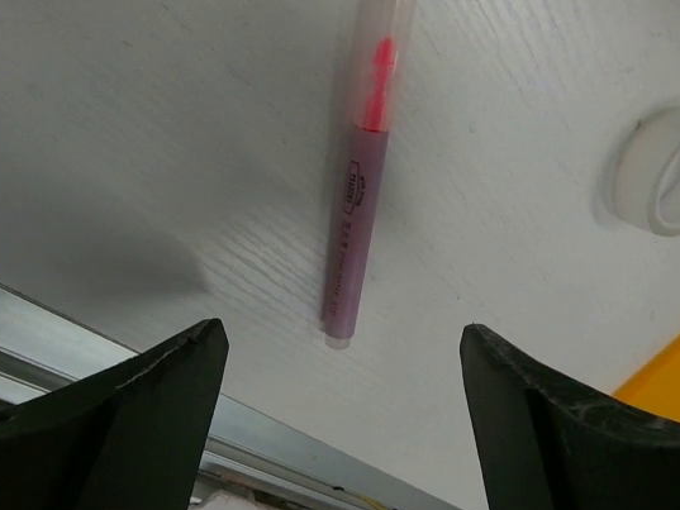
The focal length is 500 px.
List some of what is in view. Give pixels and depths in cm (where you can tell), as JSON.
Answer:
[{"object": "pink highlighter", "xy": [356, 200], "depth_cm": 15.8}, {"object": "tape roll", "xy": [676, 172]}]

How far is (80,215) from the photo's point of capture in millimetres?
140

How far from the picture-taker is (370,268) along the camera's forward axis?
0.184m

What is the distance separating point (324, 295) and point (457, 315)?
0.064 metres

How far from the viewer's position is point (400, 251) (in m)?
0.184

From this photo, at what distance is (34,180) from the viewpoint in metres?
0.132

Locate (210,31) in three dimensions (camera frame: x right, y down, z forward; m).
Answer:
(-0.033, -0.058, 0.131)

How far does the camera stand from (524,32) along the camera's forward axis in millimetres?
160

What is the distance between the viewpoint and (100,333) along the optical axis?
6.24 inches

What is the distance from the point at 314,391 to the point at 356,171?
3.77 inches

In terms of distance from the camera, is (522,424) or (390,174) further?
(390,174)

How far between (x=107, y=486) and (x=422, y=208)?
0.131 meters

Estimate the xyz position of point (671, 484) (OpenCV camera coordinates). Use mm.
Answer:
(34, 24, 49)

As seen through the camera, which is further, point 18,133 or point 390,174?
point 390,174

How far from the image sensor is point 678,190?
218 millimetres

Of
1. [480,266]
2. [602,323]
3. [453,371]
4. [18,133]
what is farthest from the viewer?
[602,323]

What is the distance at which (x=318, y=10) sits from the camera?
0.449 ft

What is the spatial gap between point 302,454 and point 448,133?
160mm
